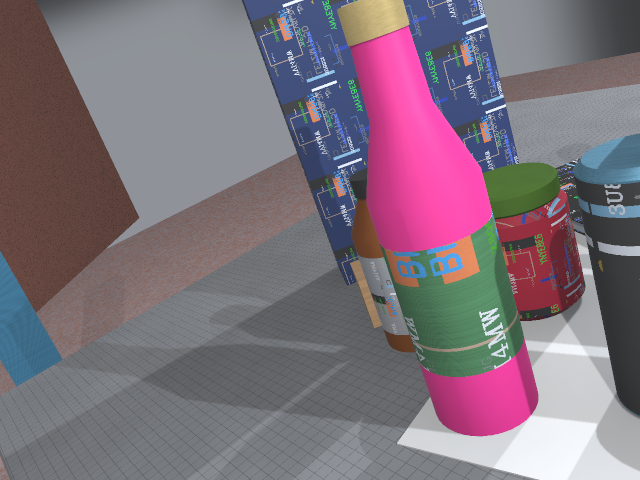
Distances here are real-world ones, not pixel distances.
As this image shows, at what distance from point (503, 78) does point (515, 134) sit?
5147mm

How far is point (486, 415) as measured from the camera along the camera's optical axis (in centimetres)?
30.5

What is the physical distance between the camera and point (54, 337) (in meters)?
3.045

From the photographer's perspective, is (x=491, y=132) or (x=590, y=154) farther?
(x=491, y=132)

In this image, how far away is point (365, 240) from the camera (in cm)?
38.5

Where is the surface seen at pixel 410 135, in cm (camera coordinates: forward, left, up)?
(26.5, -4.2, 4.8)

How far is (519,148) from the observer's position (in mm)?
764

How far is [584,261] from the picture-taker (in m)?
0.442

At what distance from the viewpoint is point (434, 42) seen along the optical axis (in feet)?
1.615

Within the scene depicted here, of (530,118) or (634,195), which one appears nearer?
(634,195)

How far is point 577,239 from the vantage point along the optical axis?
1.568 feet

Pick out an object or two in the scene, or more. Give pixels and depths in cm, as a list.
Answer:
- bottle (437, 234): 27.0 cm

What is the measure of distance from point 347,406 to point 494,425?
0.104 m

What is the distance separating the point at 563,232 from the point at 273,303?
0.965 ft

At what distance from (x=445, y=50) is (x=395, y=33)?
261mm

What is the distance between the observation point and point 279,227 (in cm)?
350.4

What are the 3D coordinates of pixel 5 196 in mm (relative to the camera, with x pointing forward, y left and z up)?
(3632, 1997, 276)

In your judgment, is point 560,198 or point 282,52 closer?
point 560,198
